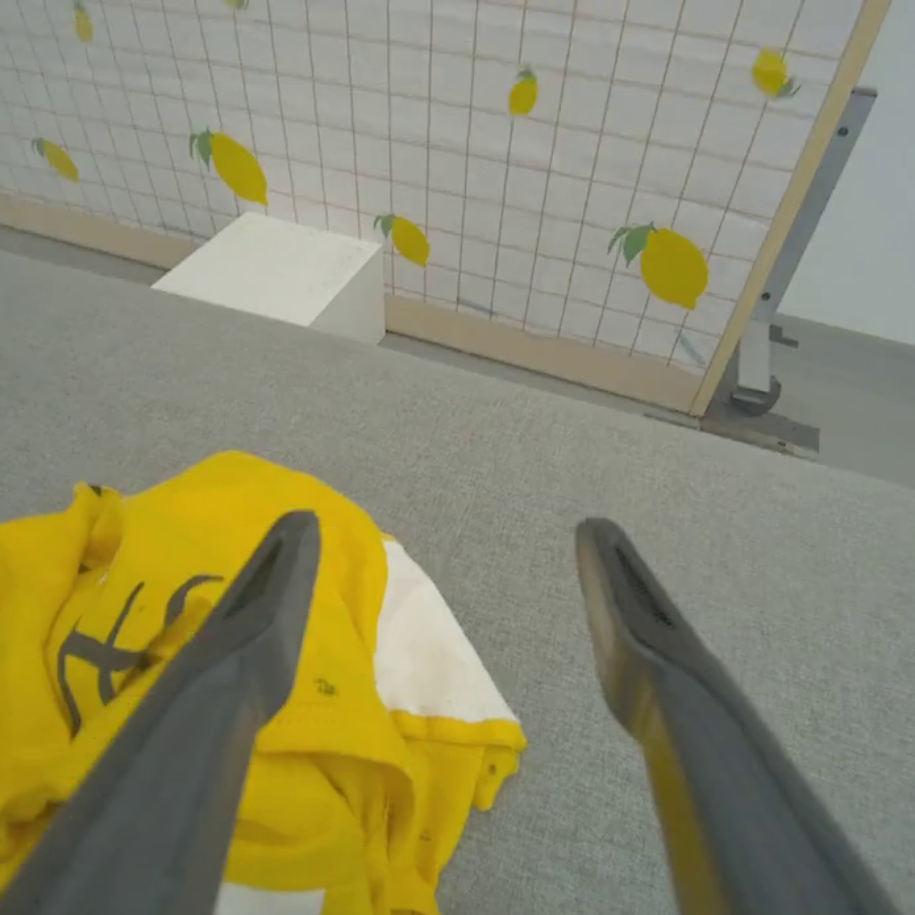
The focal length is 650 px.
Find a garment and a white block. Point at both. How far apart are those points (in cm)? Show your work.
Garment: pixel (74, 594), depth ≈ 18.6 cm
White block: pixel (285, 271), depth ≈ 82.3 cm
Gap in the image plane ≈ 29.7 cm
Depth gap = 82.3 − 18.6 = 63.7 cm
Straight-line distance = √(gap in the image plane² + depth gap²) = √(29.7² + 63.7²) = 70.3 cm
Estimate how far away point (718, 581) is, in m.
0.273
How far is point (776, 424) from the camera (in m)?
0.861
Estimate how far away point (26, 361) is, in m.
0.354
